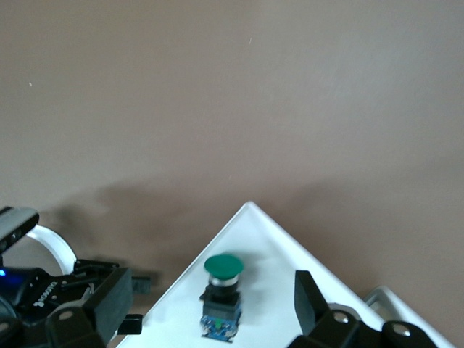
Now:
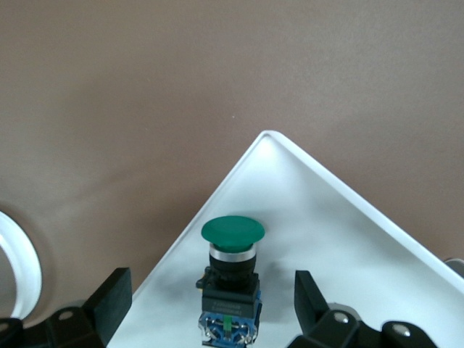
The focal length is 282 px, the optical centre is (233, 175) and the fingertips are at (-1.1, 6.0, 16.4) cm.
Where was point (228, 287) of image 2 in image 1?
[219, 301]
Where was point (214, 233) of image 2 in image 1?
[211, 267]
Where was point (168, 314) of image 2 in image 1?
[179, 317]
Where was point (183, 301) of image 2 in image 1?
[189, 309]
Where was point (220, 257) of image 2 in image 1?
[216, 282]
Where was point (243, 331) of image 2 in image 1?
[227, 329]
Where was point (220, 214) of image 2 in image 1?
[216, 253]
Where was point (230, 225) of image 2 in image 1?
[222, 262]
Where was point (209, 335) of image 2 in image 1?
[206, 330]
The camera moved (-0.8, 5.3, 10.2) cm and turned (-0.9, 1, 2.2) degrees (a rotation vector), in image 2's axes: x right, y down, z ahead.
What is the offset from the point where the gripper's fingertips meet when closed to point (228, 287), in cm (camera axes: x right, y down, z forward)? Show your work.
Match in image 1: (219, 301)
Lens distortion: small, but the point shifts too little to triangulate reliably
Estimated depth ≈ 17.6 cm
Right of the camera = (x − centre x) × depth / focal length = (228 − 233) × 17.6 / 282 = -0.3 cm
Down from the camera = (y − centre y) × depth / focal length = (287 − 175) × 17.6 / 282 = 7.0 cm
Offset = (right, down, depth) − fingertips = (-0.3, 7.0, 17.6) − (-1.1, 6.0, 16.4) = (0.8, 1.0, 1.2) cm
Would the fingertips close on that exact spot? maybe
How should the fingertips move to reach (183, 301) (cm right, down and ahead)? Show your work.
Match in image 1: (189, 309)
Lens distortion: small
Without the rotation = (189, 309) rotated by (0.9, -1, -2.2) degrees = (189, 306)
Shift in x = 189 − 183 = 6 px, too small to triangulate
Estimated depth ≈ 22.7 cm
Right of the camera ≈ -4.1 cm
Down from the camera ≈ 10.3 cm
Offset = (right, down, depth) − fingertips = (-4.1, 10.3, 22.7) − (-1.1, 6.0, 16.4) = (-3.0, 4.3, 6.3) cm
Would the fingertips close on that exact spot? no
